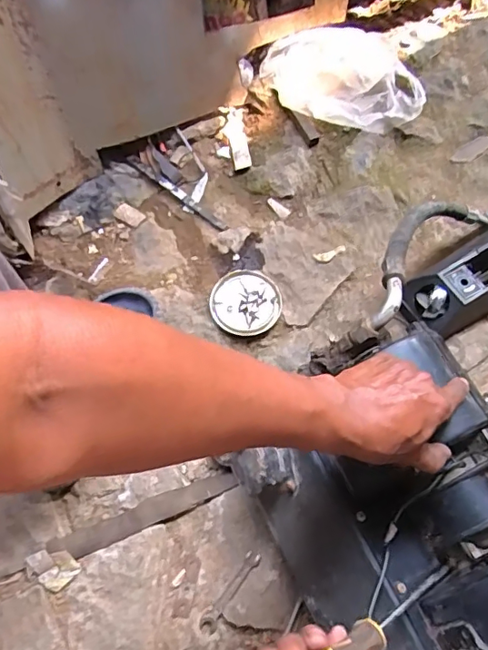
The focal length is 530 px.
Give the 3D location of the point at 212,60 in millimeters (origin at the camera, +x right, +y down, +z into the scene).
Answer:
(-52, -436, 875)

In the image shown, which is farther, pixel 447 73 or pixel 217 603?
pixel 447 73

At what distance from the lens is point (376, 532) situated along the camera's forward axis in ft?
1.63

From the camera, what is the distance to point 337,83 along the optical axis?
2.968 feet

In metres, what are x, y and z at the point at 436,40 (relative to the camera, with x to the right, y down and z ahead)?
(0.368, -0.544, 1.009)

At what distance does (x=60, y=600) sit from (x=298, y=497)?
0.33 meters

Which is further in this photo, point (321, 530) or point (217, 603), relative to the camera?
point (217, 603)

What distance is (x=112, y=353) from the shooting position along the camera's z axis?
0.821ft

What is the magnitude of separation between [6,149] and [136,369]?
0.63 m

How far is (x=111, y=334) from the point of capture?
0.26m

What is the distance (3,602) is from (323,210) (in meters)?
0.71

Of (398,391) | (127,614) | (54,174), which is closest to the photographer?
(398,391)

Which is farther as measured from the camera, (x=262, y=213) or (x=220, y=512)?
(x=262, y=213)

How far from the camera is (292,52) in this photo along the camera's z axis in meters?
0.89

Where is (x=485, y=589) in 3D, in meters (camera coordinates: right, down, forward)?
(0.196, 0.215, 0.429)

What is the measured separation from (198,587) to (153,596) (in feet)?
0.18

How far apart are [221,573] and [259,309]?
358mm

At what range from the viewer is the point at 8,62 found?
69.9 cm

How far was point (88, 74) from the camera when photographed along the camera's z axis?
2.612 feet

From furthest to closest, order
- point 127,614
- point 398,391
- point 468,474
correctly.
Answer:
point 127,614 > point 468,474 > point 398,391

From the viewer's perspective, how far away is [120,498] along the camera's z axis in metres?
0.69

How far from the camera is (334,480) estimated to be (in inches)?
20.76

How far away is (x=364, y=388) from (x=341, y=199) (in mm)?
516
